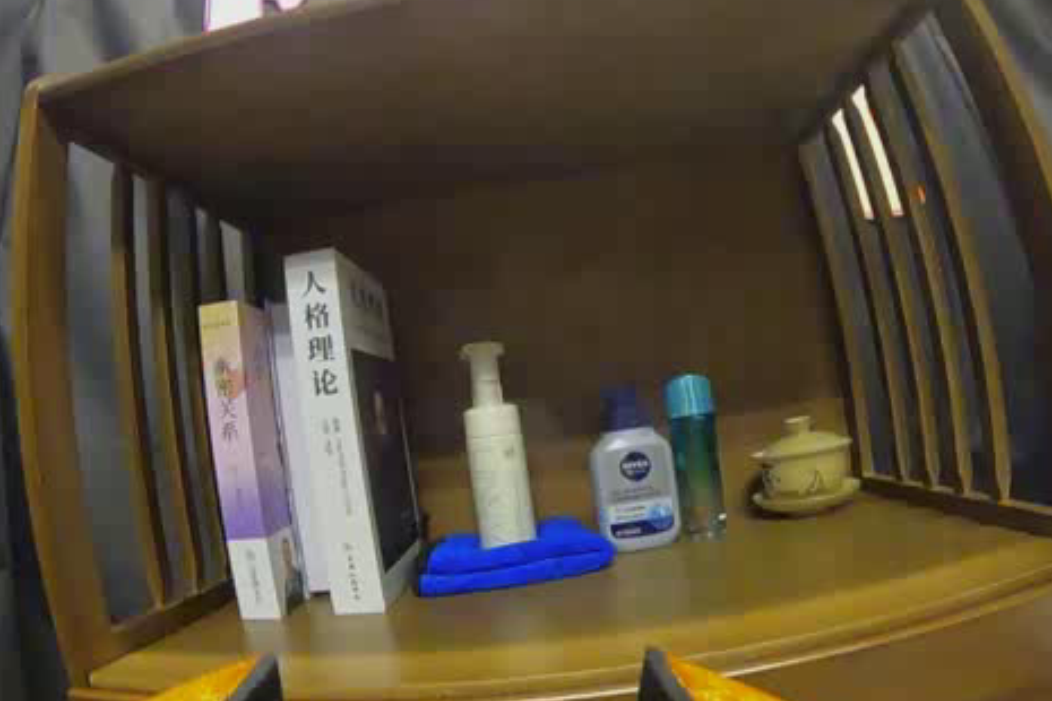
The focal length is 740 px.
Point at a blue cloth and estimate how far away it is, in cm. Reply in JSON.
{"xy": [469, 566], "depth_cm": 48.7}
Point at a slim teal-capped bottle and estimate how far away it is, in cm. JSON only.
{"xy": [691, 396], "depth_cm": 55.4}
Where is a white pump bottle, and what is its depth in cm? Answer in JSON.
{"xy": [489, 419], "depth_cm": 56.0}
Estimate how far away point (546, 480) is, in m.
0.655
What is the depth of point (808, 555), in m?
0.441
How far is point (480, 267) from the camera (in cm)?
67.9
